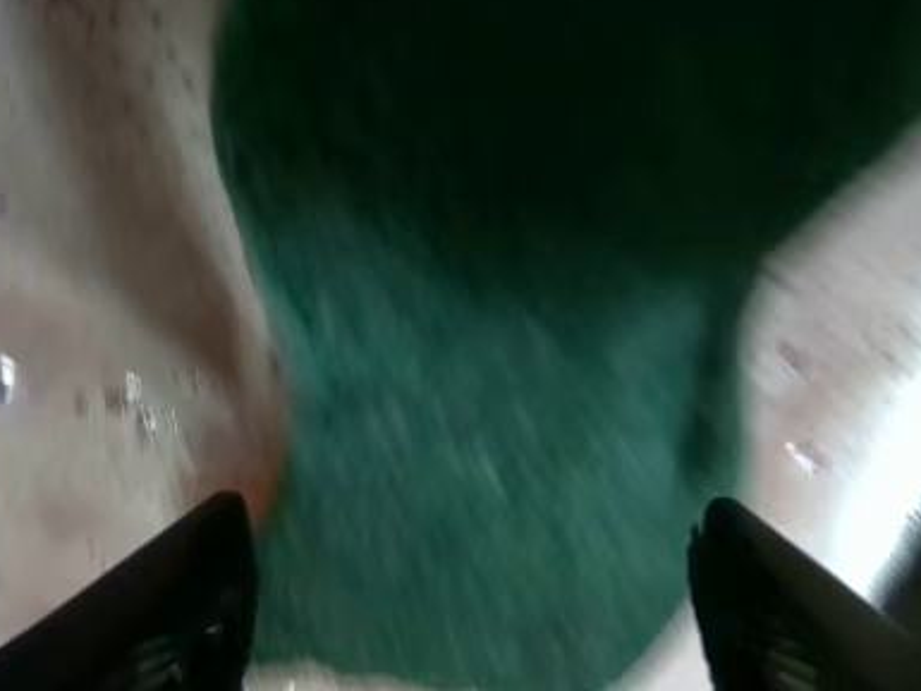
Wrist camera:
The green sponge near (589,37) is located 6 centimetres from the end effector's fingertips.
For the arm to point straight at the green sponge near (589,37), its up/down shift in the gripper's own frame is 6 centimetres up.
